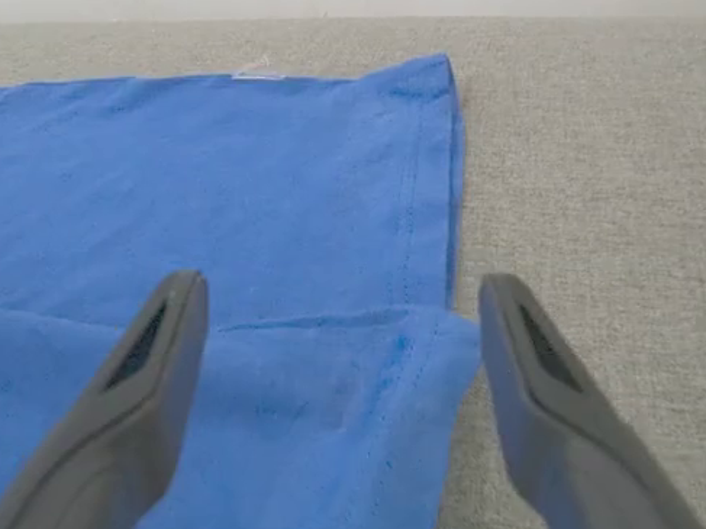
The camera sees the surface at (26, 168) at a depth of 288 mm.
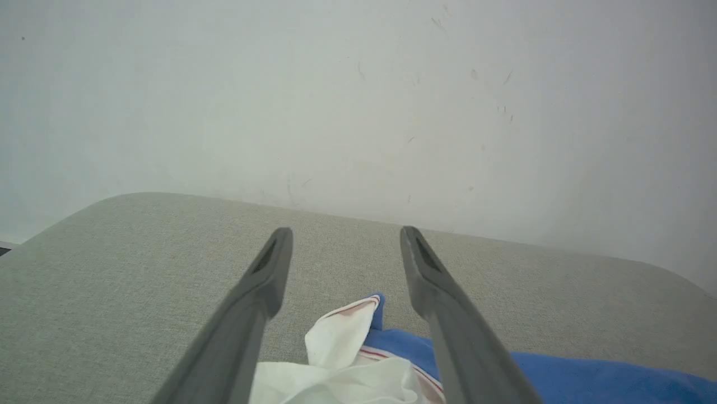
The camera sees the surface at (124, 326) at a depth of 230 mm.
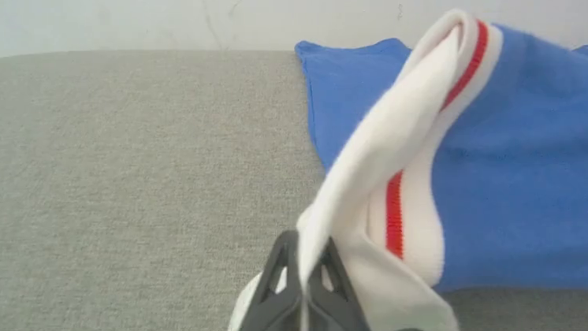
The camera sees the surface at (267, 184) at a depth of 250 mm.
